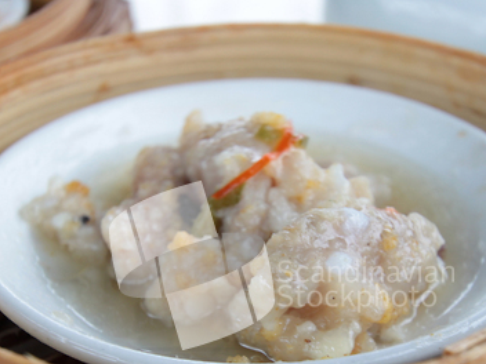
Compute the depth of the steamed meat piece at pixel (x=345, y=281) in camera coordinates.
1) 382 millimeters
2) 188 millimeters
2) 188 millimeters
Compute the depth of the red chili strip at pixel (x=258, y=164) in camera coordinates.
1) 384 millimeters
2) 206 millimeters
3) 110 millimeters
2) 206 millimeters
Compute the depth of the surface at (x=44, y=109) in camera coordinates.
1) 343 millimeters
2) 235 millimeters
2) 235 millimeters
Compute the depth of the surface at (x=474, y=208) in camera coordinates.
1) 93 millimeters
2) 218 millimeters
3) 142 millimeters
2) 218 millimeters
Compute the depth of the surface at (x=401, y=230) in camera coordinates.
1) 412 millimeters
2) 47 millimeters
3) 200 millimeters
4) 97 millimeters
3) 200 millimeters
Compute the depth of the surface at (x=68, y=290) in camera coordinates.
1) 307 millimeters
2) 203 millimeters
2) 203 millimeters
